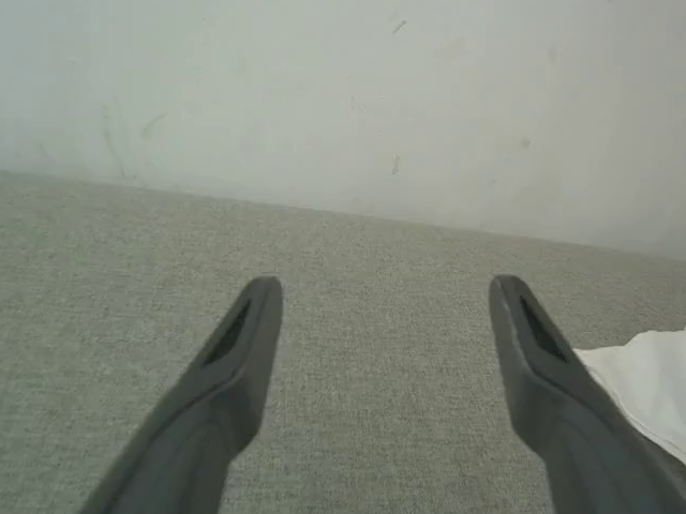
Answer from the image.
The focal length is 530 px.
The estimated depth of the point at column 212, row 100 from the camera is 47 cm.
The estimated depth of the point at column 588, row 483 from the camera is 6 cm.
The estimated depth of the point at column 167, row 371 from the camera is 23 cm.
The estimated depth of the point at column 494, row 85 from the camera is 47 cm.
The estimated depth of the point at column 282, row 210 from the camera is 39 cm.
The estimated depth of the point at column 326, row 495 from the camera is 20 cm.
